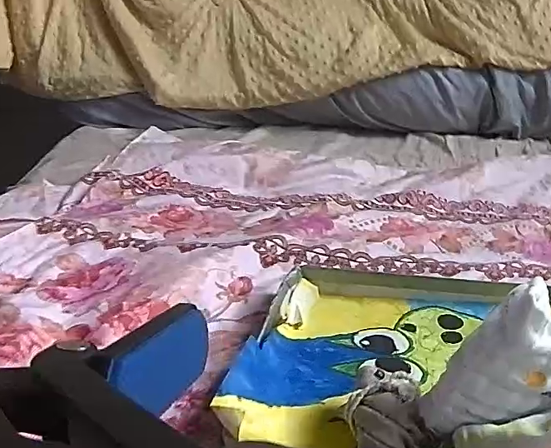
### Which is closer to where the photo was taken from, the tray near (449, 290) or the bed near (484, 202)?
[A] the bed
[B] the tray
[B]

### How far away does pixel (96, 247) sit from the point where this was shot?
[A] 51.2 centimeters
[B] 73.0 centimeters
[B]

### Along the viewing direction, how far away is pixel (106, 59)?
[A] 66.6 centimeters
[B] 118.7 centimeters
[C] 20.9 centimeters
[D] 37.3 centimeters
[B]

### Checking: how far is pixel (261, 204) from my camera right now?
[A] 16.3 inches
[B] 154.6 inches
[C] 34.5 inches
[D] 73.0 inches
[C]

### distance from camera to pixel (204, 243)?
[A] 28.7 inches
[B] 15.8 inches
[A]

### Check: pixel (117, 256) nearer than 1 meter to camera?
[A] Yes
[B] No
[A]

